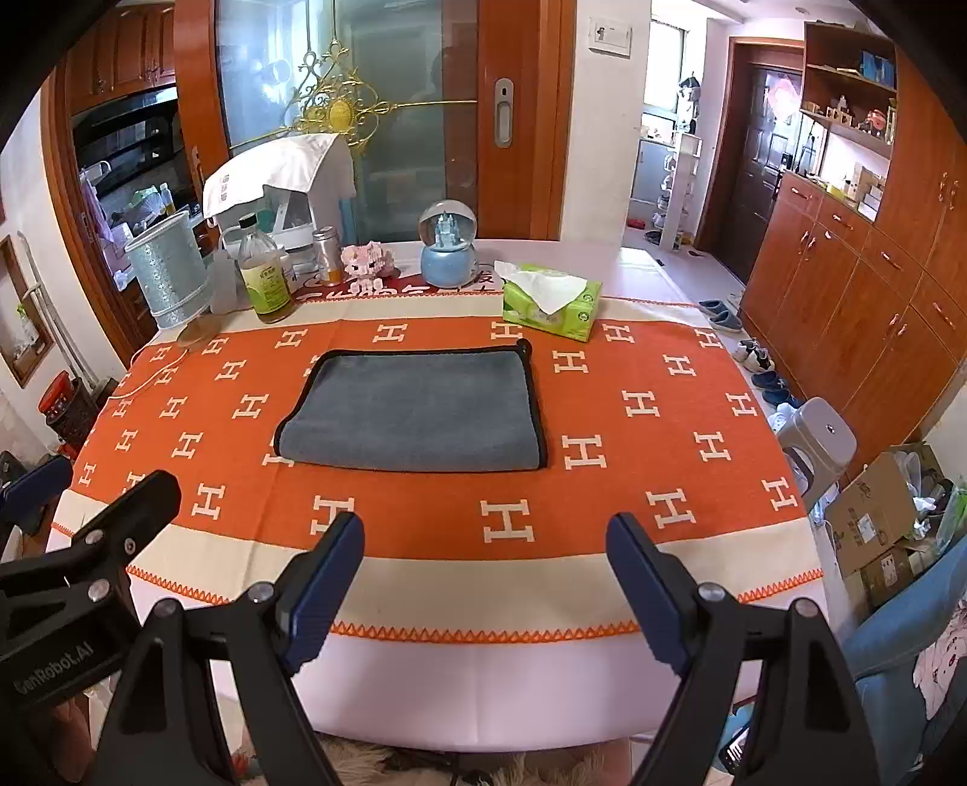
<question>To touch the green tissue pack at pixel (532, 285) and then the pink toy at pixel (367, 263), should the gripper travel to the left or right?</question>
<answer>Left</answer>
<question>If you cut the photo vertically between the green tissue pack at pixel (532, 285) and the pink toy at pixel (367, 263), would the pink toy at pixel (367, 263) be on the right-hand piece?</question>
<answer>No</answer>
